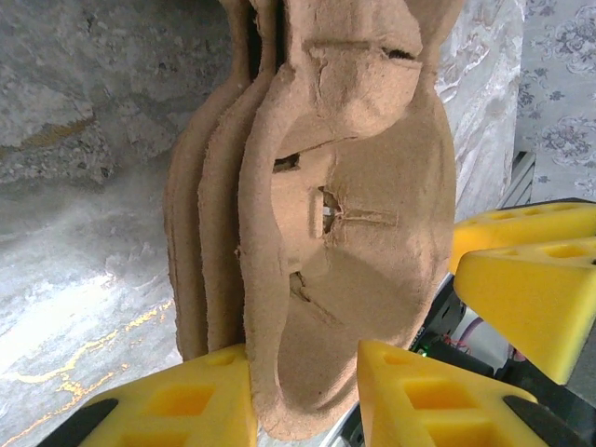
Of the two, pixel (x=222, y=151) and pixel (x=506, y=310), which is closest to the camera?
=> Pixel (x=222, y=151)
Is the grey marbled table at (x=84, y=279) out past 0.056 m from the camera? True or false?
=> True
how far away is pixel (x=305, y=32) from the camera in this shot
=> 0.090 m
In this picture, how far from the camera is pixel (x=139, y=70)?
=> 0.114 m
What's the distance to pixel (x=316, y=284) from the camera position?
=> 0.147 m
